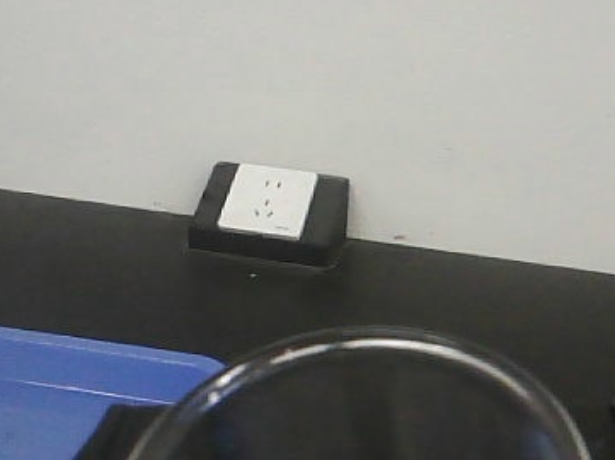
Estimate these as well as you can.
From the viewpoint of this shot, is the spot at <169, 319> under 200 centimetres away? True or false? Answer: True.
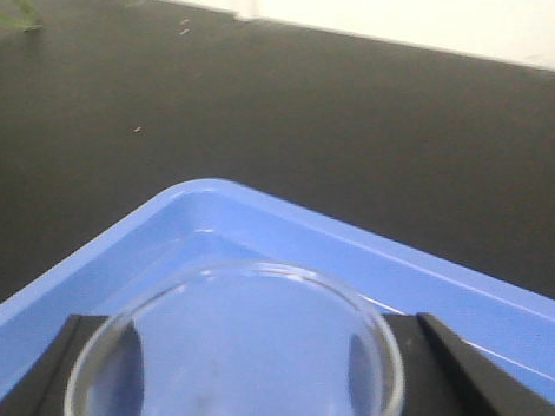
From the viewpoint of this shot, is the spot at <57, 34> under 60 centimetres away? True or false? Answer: False.
